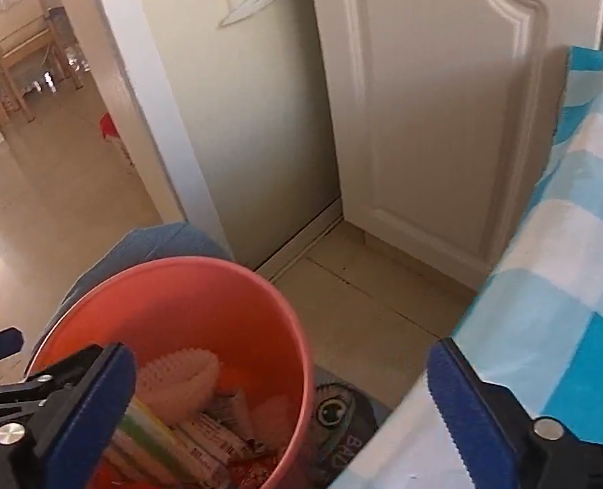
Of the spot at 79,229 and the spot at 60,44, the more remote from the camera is the spot at 60,44.
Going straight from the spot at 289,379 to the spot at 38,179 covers 164.6cm.
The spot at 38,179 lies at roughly 150.4cm from the camera.
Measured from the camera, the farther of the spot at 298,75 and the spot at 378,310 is the spot at 378,310.
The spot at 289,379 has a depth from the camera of 35.8cm.
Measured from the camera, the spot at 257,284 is 28.6cm away.
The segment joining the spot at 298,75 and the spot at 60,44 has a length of 204.0cm.
